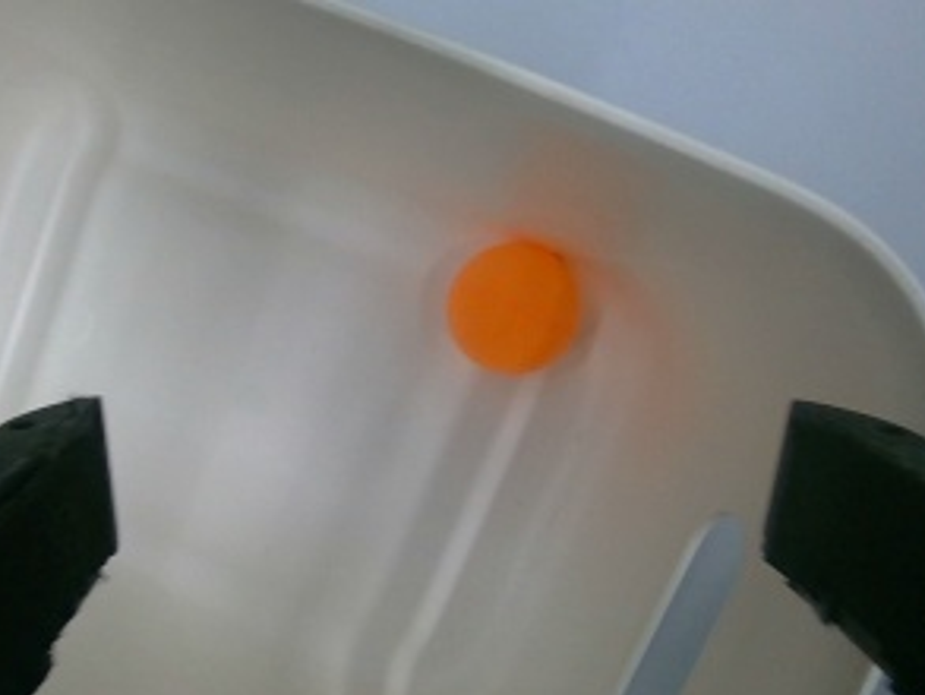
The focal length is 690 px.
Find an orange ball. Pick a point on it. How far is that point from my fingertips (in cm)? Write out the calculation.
Where the fingertips would meet: pixel (437, 424), depth ≈ 11.4 cm
Orange ball: pixel (516, 308), depth ≈ 23.1 cm
Forward = object depth − fingertip depth = 23.1 − 11.4 = 11.7 cm
Right of the fingertips ≈ 3.7 cm
Down from the fingertips ≈ -3.2 cm
Distance = √(forward² + right² + down²) = √(11.7² + 3.7² + (-3.2)²) = 12.7 cm
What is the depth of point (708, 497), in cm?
23.2
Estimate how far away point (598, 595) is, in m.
0.242
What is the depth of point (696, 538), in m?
0.233
